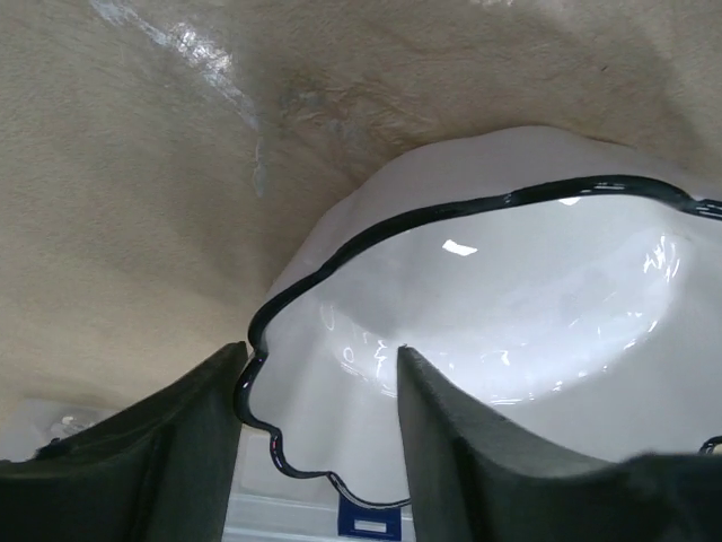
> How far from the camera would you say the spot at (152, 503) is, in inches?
2.8 in.
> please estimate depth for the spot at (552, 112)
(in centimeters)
11.8 cm.
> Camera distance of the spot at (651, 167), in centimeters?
12.1 cm.
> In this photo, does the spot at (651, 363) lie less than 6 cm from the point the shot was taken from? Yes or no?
No.
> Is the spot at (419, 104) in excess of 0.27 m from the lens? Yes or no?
No.
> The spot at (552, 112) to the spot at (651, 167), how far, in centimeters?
2.9 cm.
